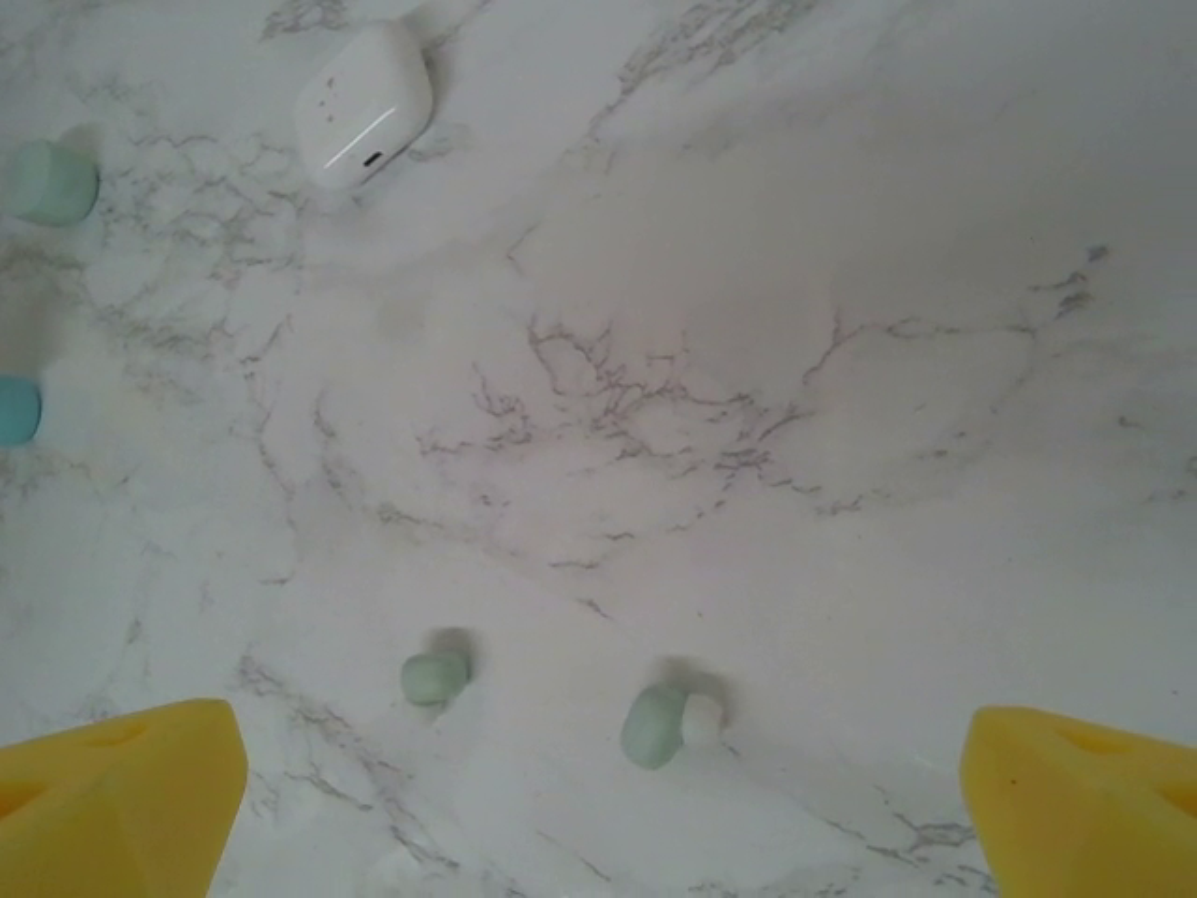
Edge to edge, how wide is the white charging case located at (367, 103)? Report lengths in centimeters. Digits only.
4.0
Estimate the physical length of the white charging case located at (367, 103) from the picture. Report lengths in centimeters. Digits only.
5.7
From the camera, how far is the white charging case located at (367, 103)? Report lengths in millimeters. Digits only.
249
